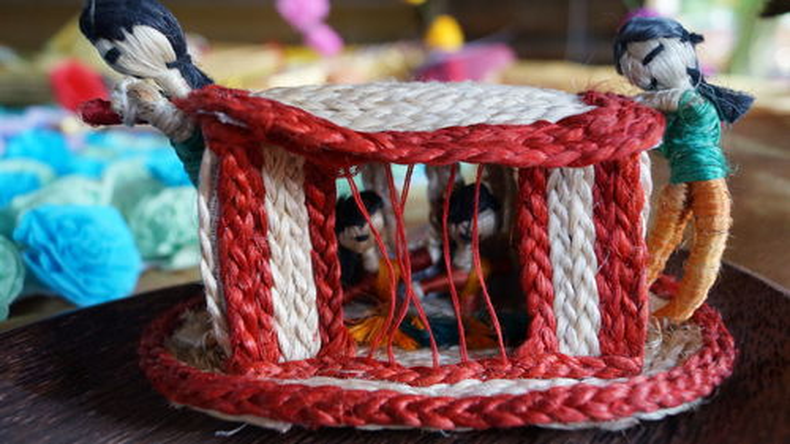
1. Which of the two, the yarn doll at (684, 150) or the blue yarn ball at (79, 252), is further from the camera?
the blue yarn ball
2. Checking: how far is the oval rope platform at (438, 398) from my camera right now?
0.242m
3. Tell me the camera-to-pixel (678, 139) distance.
0.255m
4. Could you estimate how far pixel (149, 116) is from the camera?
0.250m
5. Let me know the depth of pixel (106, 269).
0.382m
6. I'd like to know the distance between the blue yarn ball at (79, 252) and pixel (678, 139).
0.216m
